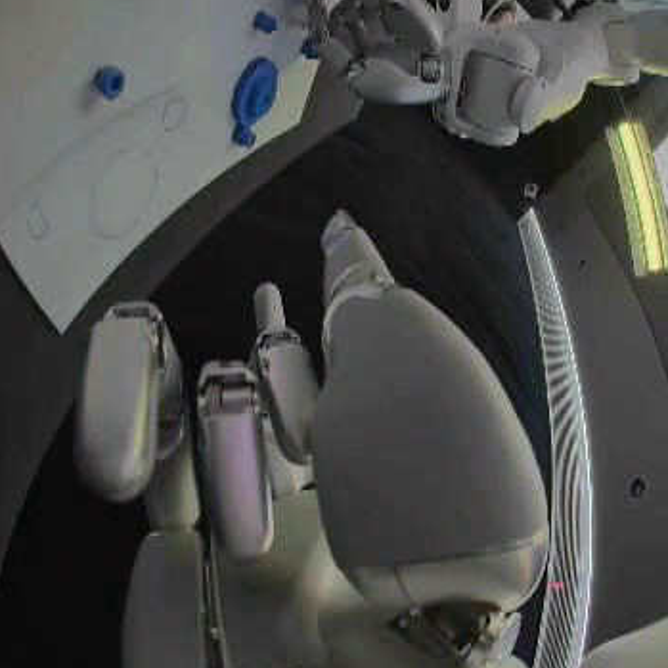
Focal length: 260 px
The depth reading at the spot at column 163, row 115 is 15 cm.
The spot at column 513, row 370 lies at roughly 110 cm from the camera.
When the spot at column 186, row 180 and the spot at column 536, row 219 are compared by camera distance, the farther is the spot at column 536, row 219.
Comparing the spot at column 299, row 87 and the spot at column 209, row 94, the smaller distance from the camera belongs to the spot at column 209, row 94.
